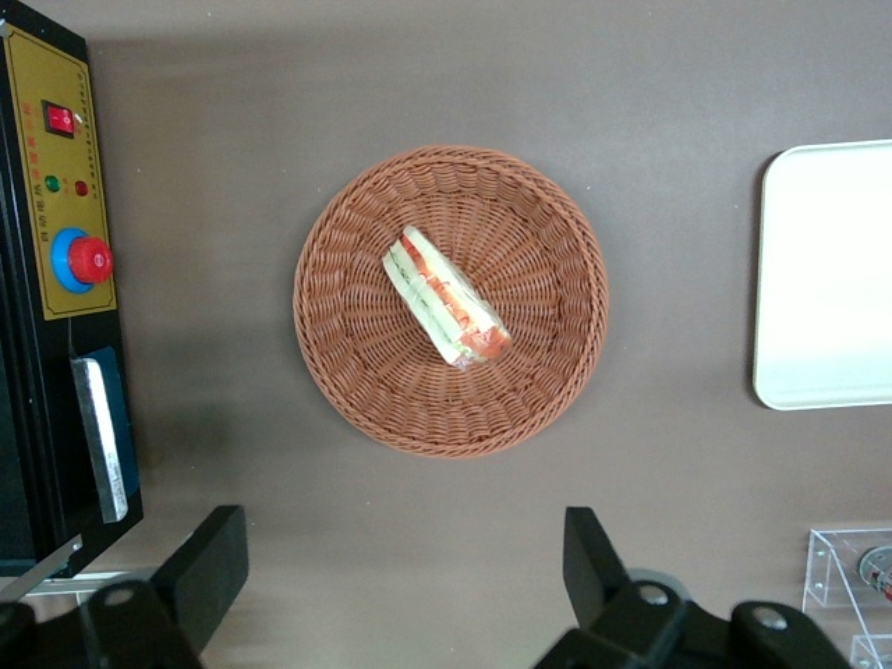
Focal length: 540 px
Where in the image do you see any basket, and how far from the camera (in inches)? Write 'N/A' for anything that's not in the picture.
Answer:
column 349, row 390, 21.5 in
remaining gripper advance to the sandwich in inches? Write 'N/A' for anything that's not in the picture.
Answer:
12.0
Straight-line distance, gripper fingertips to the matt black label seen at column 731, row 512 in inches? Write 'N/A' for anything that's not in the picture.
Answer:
N/A
